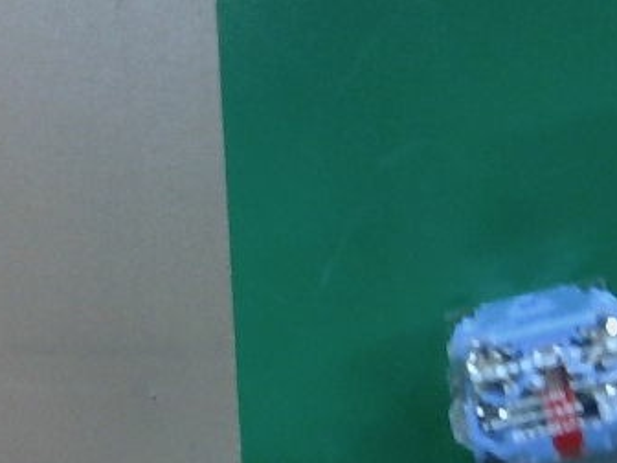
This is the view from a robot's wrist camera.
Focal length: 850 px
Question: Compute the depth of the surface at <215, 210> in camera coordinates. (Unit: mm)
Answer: 244 mm

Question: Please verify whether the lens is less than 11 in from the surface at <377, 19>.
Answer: yes

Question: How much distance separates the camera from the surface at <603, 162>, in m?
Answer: 0.154 m

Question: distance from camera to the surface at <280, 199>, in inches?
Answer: 6.5 in

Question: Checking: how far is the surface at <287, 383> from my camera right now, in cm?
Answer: 17.1 cm

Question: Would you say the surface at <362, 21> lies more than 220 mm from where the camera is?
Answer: no

